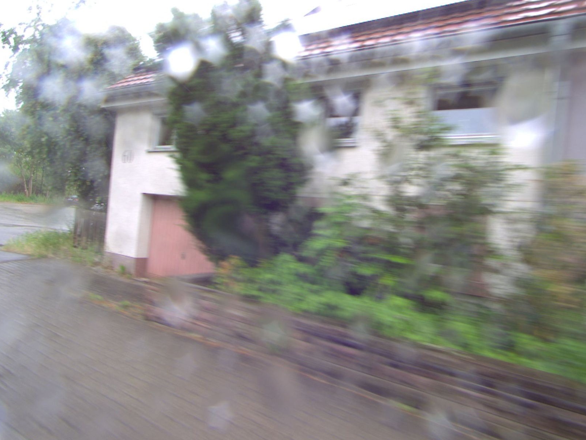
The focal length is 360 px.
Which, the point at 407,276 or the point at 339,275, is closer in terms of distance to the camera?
the point at 339,275

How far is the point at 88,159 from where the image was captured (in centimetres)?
965

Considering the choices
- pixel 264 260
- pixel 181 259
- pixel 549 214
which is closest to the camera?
pixel 549 214

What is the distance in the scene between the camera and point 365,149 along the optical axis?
5705mm

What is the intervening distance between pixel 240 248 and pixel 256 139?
145cm

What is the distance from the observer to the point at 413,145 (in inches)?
170

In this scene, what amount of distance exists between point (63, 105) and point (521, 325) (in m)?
10.7

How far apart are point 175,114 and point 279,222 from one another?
2526 millimetres

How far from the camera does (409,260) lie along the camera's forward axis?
176 inches

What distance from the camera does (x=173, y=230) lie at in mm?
8225

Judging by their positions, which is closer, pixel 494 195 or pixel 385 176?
pixel 494 195

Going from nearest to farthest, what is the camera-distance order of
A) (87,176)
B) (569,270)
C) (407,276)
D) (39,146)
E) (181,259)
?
(569,270) → (407,276) → (181,259) → (39,146) → (87,176)

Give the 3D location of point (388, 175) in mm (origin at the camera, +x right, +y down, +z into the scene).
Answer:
(1168, -527, 4461)

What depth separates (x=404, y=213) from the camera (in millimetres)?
4346

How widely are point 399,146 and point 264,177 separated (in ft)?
5.72

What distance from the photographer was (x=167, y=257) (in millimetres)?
8274

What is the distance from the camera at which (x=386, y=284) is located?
145 inches

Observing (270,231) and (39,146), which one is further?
(39,146)

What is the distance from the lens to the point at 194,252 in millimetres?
7865

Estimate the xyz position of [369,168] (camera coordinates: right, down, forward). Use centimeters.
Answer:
(118, -76, 562)

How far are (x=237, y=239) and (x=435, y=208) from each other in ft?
8.45

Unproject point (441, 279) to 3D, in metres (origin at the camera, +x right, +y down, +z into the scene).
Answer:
(1.61, 0.62, 3.89)

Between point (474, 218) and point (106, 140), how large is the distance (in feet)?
32.8
